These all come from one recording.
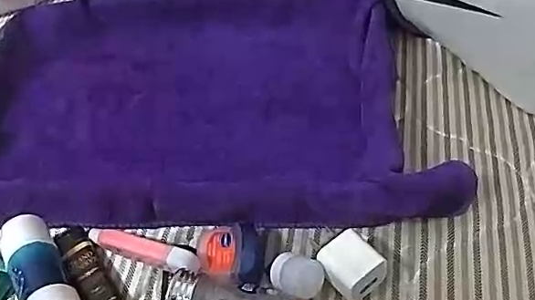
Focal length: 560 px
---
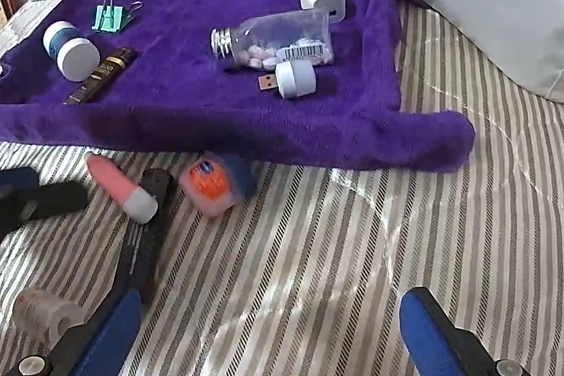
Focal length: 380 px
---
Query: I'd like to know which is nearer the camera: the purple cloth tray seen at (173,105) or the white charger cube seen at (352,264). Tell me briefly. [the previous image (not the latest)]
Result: That's the white charger cube.
